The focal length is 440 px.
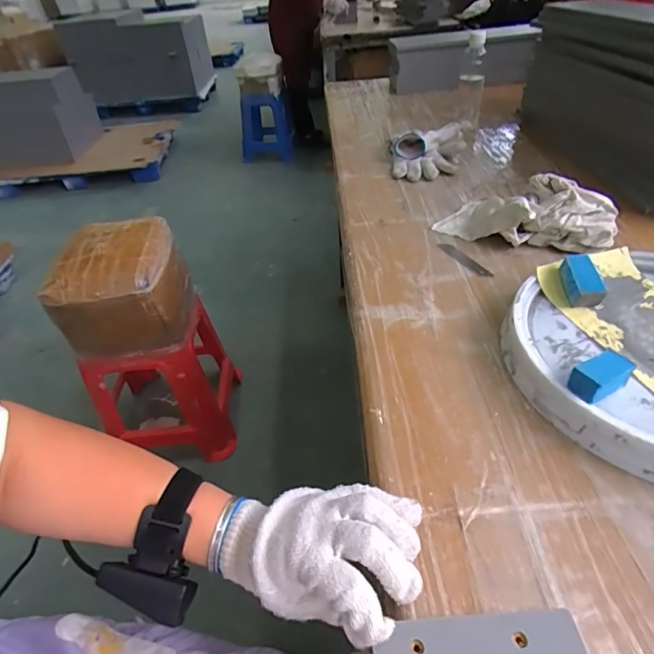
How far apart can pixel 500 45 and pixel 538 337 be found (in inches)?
45.14

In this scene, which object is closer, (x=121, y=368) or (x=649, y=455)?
(x=649, y=455)

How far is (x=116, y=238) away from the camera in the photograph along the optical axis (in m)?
1.06

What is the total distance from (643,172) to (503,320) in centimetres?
95.2

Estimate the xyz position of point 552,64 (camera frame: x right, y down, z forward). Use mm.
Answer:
(523, -609, 1029)

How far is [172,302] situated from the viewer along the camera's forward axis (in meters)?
1.05

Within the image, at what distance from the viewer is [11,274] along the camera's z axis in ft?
7.04

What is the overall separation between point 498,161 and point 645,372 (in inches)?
30.01

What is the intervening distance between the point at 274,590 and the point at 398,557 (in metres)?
0.09

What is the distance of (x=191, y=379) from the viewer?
46.32 inches

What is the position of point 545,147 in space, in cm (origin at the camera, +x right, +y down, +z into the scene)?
(56.8, -46.5, 115.2)

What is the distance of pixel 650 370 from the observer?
1.383 ft

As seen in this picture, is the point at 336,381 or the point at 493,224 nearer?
the point at 493,224

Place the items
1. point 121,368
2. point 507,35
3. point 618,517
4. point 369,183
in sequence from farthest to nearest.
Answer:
point 507,35
point 121,368
point 369,183
point 618,517

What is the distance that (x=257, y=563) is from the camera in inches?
11.55

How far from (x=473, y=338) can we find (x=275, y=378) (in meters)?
1.24

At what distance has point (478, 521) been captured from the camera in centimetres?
34.5

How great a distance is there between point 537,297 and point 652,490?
0.752 feet

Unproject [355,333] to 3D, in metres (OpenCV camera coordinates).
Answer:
(0.034, 0.008, 0.530)

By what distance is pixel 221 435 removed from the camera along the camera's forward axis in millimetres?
1316

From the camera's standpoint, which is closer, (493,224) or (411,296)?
(411,296)

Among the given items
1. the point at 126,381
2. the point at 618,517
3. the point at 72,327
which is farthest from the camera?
the point at 126,381

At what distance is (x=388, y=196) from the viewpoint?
796mm
